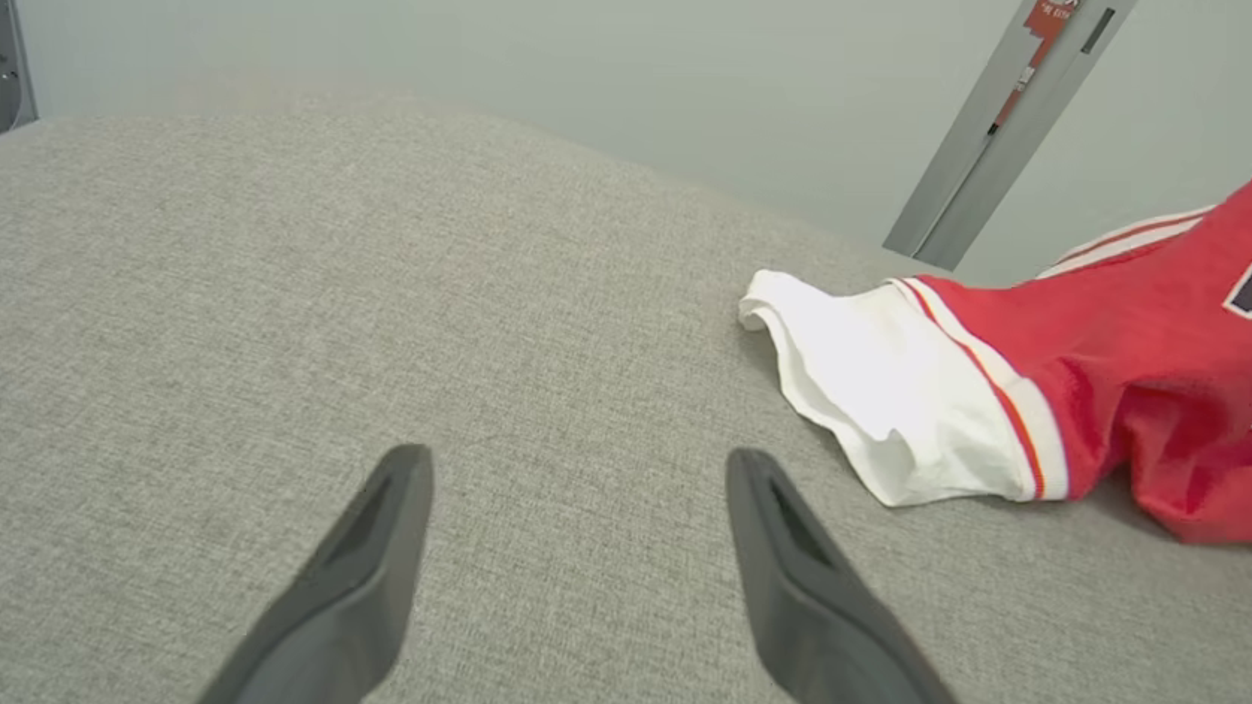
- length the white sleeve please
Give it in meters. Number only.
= 0.107
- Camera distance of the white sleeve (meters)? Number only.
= 0.252
